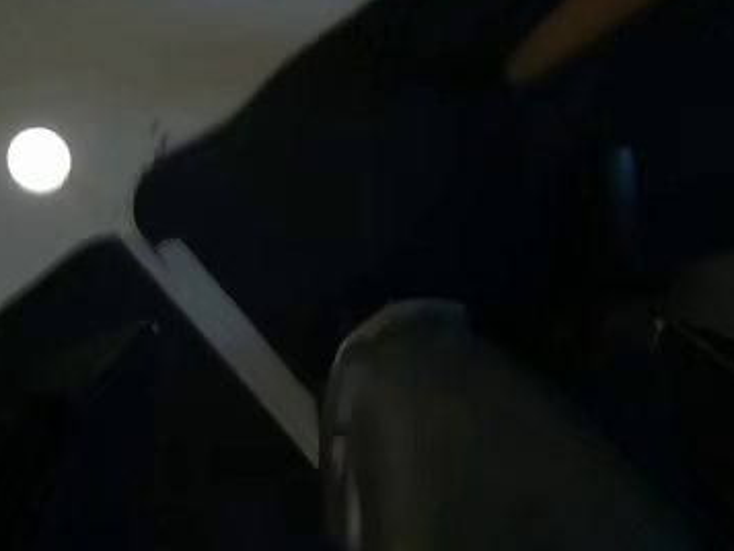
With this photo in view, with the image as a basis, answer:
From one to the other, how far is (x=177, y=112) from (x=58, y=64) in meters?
0.09

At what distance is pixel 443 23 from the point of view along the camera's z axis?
2.085 ft

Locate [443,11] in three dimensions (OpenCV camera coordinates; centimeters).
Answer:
(5.8, -20.3, 63.6)

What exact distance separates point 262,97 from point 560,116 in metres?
0.23

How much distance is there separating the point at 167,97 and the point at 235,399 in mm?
234

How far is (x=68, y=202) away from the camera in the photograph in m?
0.61

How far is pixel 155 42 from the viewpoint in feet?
2.00

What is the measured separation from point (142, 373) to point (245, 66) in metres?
0.55

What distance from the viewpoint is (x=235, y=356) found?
2.095ft

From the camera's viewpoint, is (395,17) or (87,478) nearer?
(87,478)

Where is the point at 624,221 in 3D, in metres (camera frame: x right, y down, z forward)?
(0.189, -0.041, 0.616)

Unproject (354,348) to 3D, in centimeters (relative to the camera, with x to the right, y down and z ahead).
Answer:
(-0.6, 3.6, 41.2)

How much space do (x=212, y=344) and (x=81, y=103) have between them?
20.4cm

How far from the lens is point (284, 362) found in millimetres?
640

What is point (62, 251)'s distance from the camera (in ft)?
2.00

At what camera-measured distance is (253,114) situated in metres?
0.62

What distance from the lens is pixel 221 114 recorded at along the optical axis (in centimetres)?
61.6

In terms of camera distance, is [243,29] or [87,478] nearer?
[87,478]

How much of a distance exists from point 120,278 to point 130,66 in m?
0.16

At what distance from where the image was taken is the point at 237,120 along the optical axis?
0.62 metres
